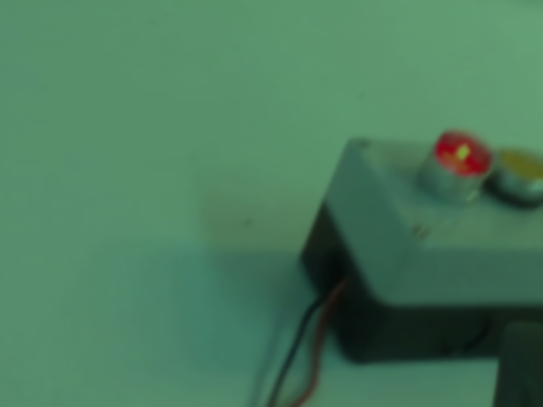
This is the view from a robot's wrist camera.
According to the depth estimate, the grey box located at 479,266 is 302 mm from the camera.
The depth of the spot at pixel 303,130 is 472 mm.
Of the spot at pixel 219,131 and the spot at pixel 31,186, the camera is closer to the spot at pixel 31,186.
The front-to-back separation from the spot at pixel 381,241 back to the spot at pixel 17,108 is 106 mm.
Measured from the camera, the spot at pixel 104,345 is 291 mm away.
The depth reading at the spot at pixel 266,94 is 499 mm.
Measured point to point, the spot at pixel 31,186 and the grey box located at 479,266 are 209 mm apart.
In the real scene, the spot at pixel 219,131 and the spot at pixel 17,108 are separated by 113 mm, point to point.
